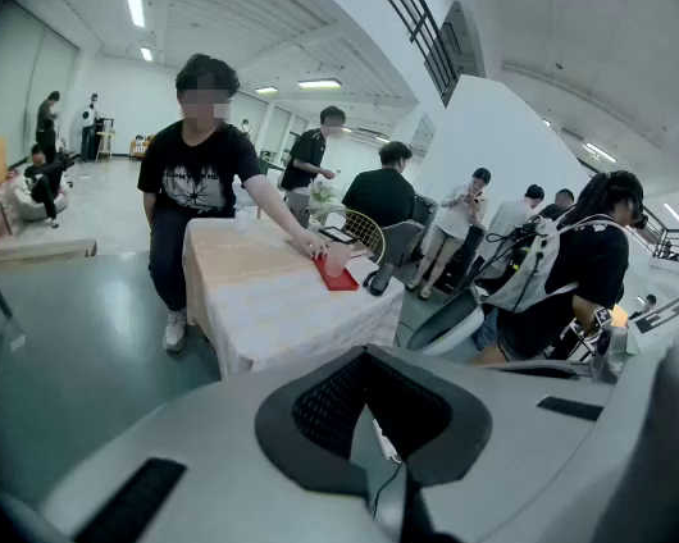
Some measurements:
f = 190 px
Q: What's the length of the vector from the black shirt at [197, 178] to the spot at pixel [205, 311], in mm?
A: 548 mm
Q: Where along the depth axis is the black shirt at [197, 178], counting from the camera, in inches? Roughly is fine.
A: 25 in
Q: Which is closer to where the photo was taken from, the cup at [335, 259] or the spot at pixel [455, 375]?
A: the spot at pixel [455, 375]
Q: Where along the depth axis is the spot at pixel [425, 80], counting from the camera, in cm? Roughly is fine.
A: 183 cm
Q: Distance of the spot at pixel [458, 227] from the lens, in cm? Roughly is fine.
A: 167 cm
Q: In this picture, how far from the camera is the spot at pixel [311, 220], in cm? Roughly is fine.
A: 96 cm
